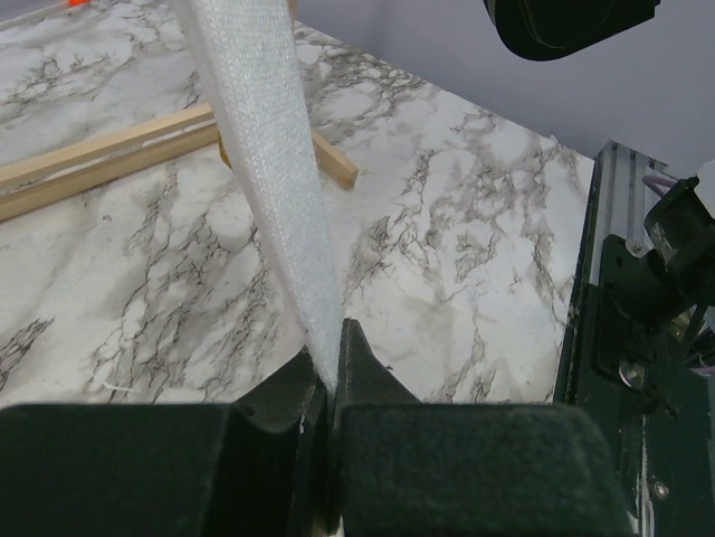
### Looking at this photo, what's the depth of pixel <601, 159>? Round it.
64 centimeters

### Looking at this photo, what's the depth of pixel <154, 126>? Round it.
40 centimeters

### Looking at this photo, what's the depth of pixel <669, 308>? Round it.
40 centimeters

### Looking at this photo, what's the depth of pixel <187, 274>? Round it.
37 centimeters

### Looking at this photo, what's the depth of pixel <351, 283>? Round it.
40 centimeters

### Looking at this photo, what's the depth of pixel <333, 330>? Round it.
11 centimeters

